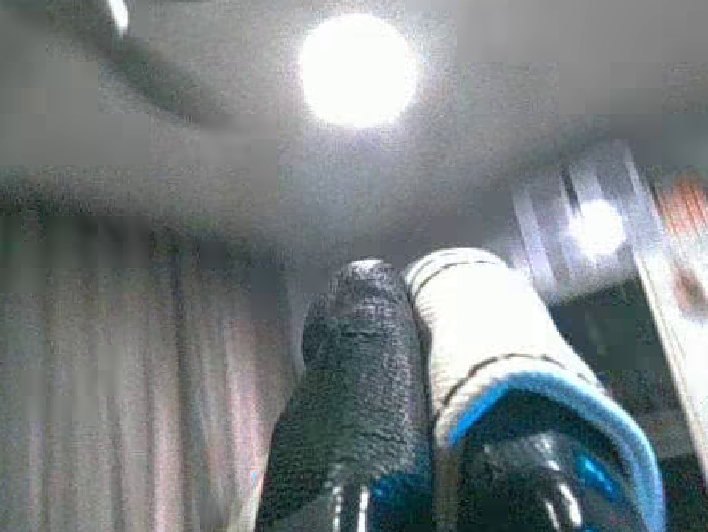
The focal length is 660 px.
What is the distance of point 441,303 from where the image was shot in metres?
0.088

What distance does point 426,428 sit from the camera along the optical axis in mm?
64

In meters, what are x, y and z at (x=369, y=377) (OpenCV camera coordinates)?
(0.002, 0.011, 0.067)

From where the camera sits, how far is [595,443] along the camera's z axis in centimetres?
6.3

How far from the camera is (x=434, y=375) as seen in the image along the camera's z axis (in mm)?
71

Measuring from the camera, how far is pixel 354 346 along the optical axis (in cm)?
7.2

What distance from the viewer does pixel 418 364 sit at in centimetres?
7.3

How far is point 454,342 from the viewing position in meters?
0.075

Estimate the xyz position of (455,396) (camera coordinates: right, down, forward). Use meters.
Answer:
(0.010, 0.013, 0.066)

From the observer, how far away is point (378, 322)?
0.253 ft

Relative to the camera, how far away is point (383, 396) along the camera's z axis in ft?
0.214
